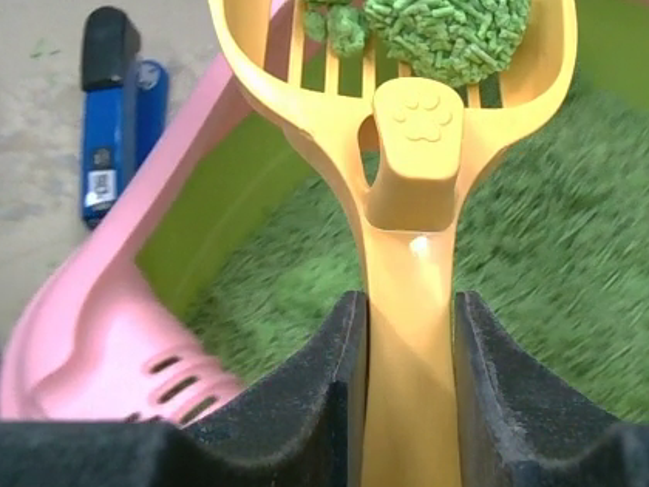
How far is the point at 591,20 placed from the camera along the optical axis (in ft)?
1.146

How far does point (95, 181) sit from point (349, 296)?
284 mm

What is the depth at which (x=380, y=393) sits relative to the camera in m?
0.131

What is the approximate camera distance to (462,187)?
150 millimetres

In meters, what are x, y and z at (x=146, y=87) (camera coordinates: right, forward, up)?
(-0.116, 0.465, 0.104)

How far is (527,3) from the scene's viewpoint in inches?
7.55

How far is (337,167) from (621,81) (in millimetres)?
281

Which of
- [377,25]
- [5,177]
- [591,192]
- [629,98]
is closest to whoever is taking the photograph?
[377,25]

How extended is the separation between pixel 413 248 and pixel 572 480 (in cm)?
10.1

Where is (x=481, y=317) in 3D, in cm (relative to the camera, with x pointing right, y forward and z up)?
(2.9, 12.2, -1.4)

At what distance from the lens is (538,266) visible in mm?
335

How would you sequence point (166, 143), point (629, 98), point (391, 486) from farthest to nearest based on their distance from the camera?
point (629, 98) → point (166, 143) → point (391, 486)

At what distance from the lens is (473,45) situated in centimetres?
18.7

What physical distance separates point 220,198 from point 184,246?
0.106ft

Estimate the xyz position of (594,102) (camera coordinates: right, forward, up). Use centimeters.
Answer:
(15.8, 37.4, 8.2)

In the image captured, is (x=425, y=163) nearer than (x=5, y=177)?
Yes

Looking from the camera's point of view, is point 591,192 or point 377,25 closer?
point 377,25

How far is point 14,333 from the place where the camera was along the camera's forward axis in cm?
27.2

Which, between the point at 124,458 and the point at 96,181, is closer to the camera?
the point at 124,458

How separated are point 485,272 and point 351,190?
20.7 cm

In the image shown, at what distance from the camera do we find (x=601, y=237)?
12.78 inches

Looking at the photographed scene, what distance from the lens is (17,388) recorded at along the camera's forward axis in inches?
10.16

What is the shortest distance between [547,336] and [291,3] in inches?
7.84
